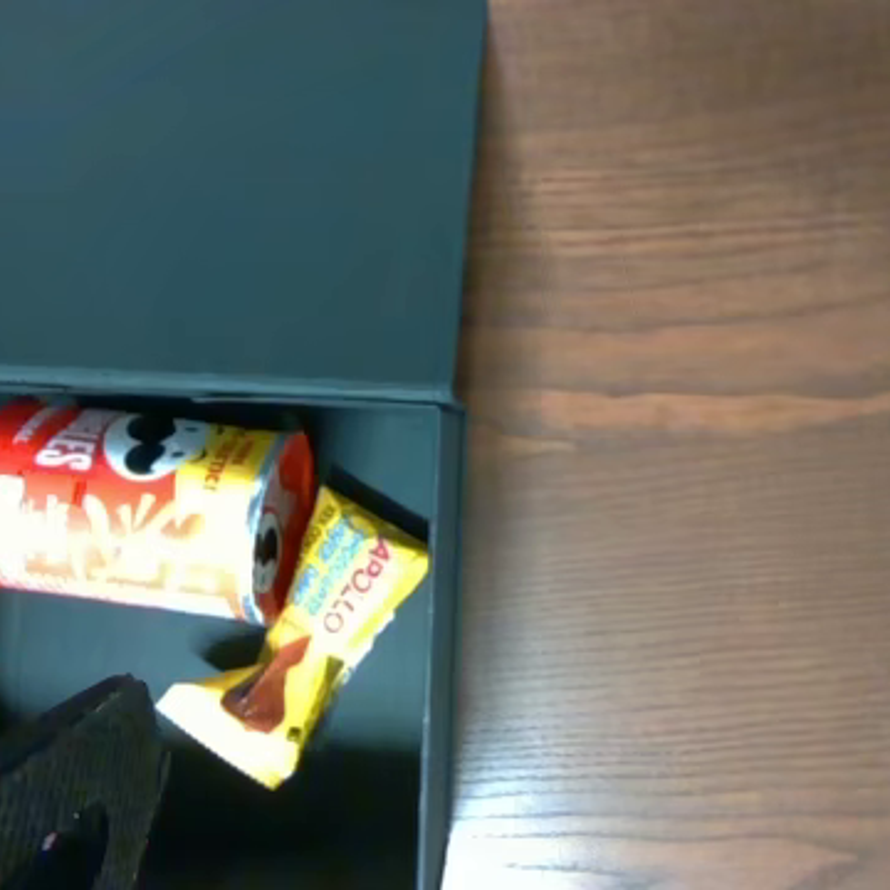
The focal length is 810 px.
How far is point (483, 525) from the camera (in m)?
0.33
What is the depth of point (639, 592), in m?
0.33
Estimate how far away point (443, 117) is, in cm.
29.5
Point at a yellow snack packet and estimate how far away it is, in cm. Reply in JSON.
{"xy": [248, 713], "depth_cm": 29.7}
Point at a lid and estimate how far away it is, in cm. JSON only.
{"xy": [164, 221], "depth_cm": 26.9}
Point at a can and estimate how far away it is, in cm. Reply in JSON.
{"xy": [127, 508], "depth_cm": 25.5}
